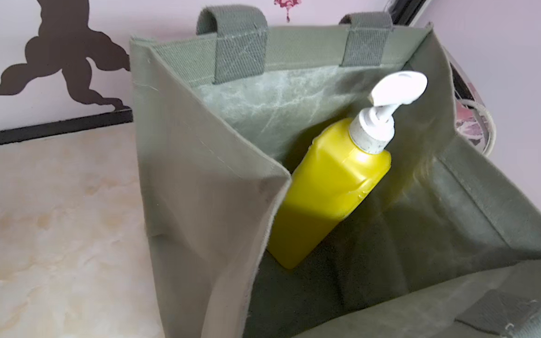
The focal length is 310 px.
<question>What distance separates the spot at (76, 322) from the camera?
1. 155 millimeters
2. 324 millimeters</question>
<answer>2</answer>
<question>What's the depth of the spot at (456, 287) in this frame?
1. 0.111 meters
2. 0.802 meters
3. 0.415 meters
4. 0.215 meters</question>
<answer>4</answer>
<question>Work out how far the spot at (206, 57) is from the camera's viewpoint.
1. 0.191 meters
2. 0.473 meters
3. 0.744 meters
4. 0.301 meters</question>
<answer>1</answer>
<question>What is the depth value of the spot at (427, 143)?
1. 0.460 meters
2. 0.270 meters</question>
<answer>2</answer>
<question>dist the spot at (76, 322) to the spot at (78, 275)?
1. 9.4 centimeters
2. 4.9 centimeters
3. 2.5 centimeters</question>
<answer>2</answer>
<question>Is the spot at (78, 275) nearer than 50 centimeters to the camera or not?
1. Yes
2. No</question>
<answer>1</answer>
